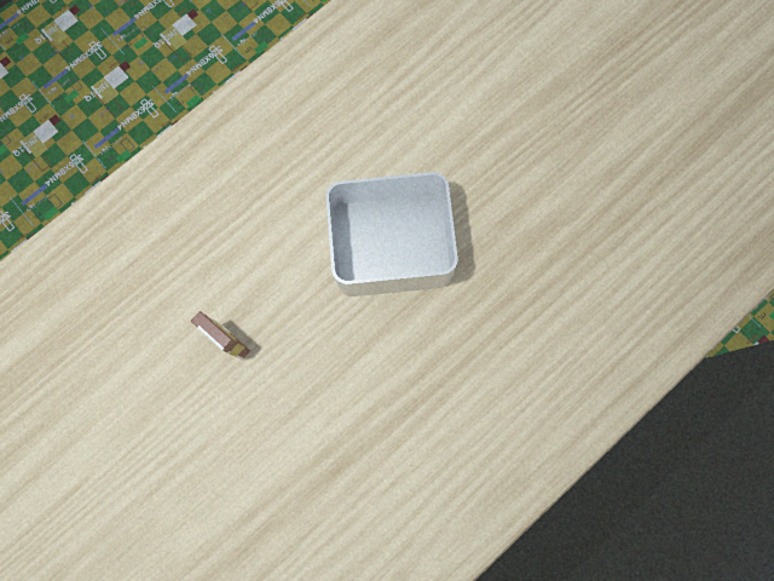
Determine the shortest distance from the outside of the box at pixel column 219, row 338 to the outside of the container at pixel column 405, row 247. 107 millimetres
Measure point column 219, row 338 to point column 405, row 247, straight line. 208 millimetres
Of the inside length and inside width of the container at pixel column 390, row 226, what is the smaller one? 96 millimetres
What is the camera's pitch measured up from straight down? 13°
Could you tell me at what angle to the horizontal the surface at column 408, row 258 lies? 0°
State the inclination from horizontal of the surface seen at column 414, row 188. 90°
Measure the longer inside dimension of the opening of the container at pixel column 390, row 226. 112 millimetres
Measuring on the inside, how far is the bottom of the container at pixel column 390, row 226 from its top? 54 millimetres
